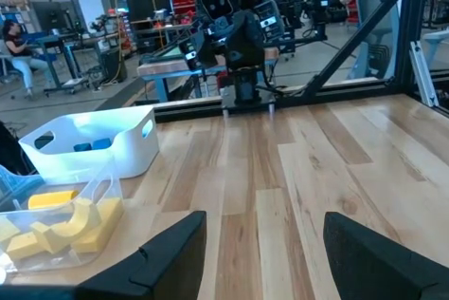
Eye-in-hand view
How far must the end effector move forward until its tips are level with the yellow block seen at column 25, row 247 (inches)?
7.2 inches.
Before approaching the yellow block seen at column 25, row 247, how far must I move horizontally and vertically to be lined up (inches)?
9.7 inches to the left, 5.2 inches down.
